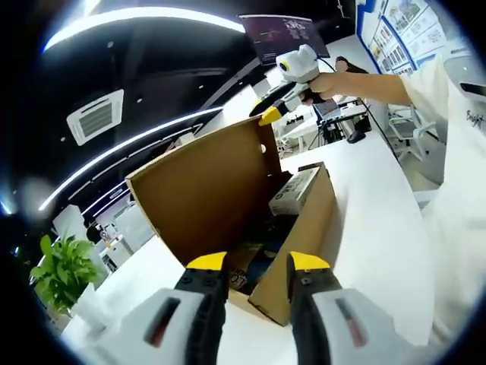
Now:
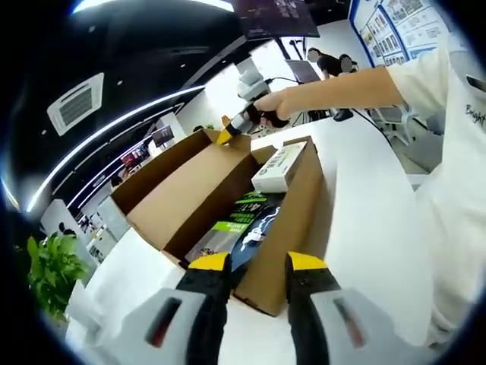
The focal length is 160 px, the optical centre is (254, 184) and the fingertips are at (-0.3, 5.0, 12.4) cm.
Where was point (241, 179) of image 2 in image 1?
[259, 201]
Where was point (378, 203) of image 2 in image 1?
[385, 222]
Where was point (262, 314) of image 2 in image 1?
[272, 322]
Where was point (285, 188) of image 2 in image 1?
[298, 210]
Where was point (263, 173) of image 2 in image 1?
[279, 198]
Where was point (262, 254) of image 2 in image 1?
[274, 267]
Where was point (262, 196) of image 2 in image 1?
[277, 219]
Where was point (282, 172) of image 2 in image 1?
[296, 197]
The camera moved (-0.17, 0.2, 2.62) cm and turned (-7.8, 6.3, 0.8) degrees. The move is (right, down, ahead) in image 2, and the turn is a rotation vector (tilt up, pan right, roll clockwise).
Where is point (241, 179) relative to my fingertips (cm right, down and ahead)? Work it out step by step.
Same point in image 1: (259, 201)
Lens distortion: small
Without the rotation = (259, 201) rotated by (7.8, -6.3, -0.8) degrees = (241, 179)
Disparity in x = 241 − 241 = 0 px, too small to triangulate
Estimated depth ≈ 34.2 cm
Right of the camera = (x − centre x) × depth / focal length = (241 − 254) × 34.2 / 160 = -2.8 cm
Down from the camera = (y − centre y) × depth / focal length = (179 − 184) × 34.2 / 160 = -1.1 cm
Offset = (right, down, depth) − fingertips = (-2.8, -1.1, 34.2) − (-0.3, 5.0, 12.4) = (-2.5, -6.1, 21.8) cm
Would the fingertips close on that exact spot? no
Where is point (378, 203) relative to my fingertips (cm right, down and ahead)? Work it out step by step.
Same point in image 1: (385, 222)
Lens distortion: too large to triangulate
Estimated depth ≈ 19.3 cm
Right of the camera ≈ 19.3 cm
Down from the camera ≈ 2.9 cm
Offset = (right, down, depth) − fingertips = (19.3, 2.9, 19.3) − (-0.3, 5.0, 12.4) = (19.6, -2.1, 6.9) cm
Would the fingertips close on that exact spot? no
